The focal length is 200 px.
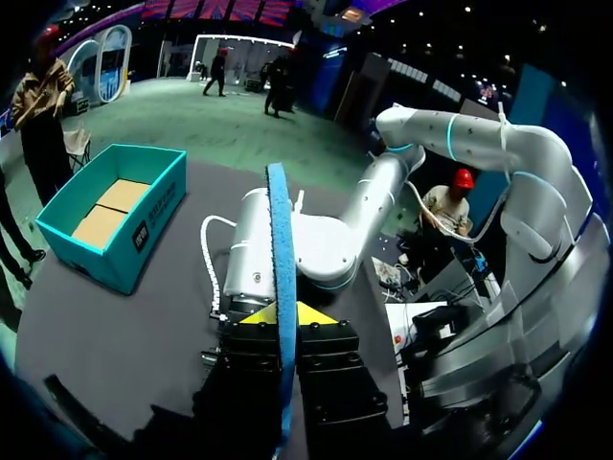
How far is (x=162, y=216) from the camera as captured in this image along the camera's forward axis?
415 mm

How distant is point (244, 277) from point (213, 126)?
135.23 inches

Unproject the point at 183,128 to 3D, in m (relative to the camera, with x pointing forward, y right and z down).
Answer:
(2.566, -1.836, -1.603)

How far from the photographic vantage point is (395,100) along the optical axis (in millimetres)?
4271

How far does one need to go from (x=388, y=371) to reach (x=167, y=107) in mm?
5073

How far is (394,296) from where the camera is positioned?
1.466 m

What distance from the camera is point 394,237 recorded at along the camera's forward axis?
2.104 metres

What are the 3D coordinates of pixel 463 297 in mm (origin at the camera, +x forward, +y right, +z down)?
(764, 872, 361)

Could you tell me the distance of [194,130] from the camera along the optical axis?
2.617 m

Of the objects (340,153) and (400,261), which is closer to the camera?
(400,261)

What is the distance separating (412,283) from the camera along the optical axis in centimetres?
163.7

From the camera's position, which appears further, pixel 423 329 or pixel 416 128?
pixel 423 329

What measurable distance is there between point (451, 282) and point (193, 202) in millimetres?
1306

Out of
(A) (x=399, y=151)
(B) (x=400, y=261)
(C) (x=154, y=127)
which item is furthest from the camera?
(C) (x=154, y=127)

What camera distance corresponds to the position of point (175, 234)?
1.455 feet

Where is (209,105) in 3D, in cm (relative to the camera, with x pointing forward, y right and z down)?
(362.6, -200.8, -278.0)

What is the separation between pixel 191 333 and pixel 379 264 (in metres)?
1.665

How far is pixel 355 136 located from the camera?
15.482 feet

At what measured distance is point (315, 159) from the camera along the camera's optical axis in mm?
2992

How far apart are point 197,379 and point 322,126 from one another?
17.222 feet

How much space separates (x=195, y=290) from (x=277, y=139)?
3.244 meters

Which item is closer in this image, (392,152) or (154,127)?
(392,152)

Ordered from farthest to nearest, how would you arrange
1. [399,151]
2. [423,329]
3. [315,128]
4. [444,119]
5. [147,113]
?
[315,128], [147,113], [423,329], [399,151], [444,119]
